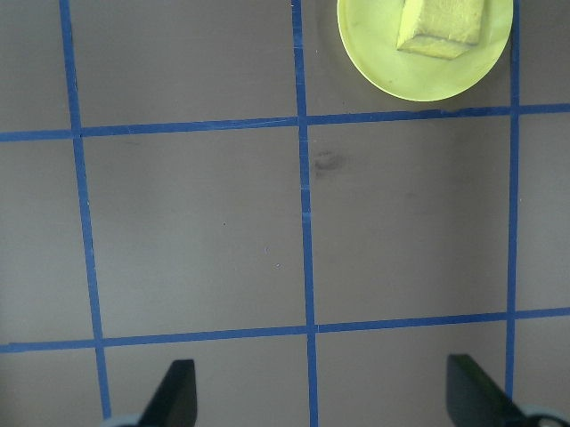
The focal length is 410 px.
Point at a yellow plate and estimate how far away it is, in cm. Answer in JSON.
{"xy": [369, 22], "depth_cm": 43.5}
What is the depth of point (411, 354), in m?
0.491
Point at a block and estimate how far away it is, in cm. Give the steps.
Position in the image: (438, 28)
Opposite edges: (400, 29), (480, 29)
Size in pixels = 480 - 400 = 80 px
Physical size ≈ 7.6 cm
Distance = focal length × physical size / size in pixels = 410 × 7.6 / 80 = 39.0 cm
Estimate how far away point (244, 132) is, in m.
0.449
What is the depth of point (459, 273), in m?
0.479
